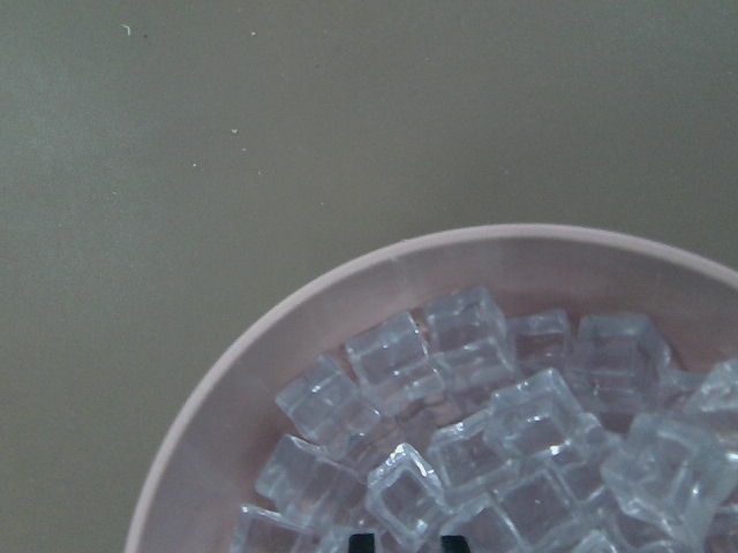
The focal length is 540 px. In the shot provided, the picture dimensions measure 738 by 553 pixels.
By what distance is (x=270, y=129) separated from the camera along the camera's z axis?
24.8 cm

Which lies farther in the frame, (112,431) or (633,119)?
(112,431)

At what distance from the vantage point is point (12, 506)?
246 millimetres

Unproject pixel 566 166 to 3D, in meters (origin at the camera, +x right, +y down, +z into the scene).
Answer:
(0.082, -0.047, 0.222)

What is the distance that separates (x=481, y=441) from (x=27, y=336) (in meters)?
0.220

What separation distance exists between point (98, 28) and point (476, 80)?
0.194 m

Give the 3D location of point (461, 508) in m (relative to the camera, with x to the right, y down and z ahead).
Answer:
(0.028, 0.070, 0.163)

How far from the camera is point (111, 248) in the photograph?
25.5 centimetres

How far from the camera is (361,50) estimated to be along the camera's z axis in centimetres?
24.5

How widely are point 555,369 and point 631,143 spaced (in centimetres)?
11.1

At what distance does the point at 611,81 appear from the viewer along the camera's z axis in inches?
8.77

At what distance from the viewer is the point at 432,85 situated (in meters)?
0.237

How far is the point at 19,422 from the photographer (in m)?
0.251

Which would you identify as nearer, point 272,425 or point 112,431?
point 272,425

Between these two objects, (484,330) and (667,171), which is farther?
(667,171)

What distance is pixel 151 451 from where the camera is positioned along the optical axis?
23.8 centimetres

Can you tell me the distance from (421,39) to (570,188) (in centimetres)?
9.4

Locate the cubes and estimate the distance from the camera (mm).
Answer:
(484, 437), 165 mm
